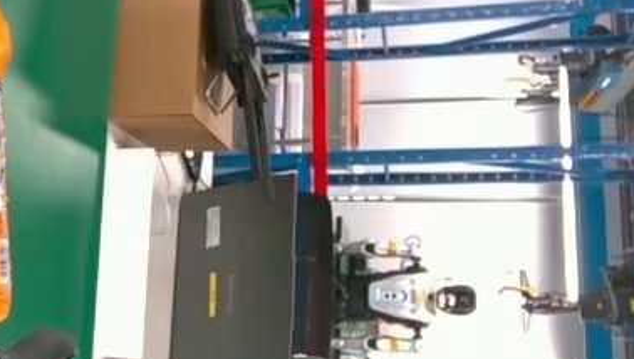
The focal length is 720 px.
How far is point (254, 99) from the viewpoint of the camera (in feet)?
2.990

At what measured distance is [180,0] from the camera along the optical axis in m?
0.876

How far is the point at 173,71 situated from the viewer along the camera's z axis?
863 millimetres

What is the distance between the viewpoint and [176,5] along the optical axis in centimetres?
87.6
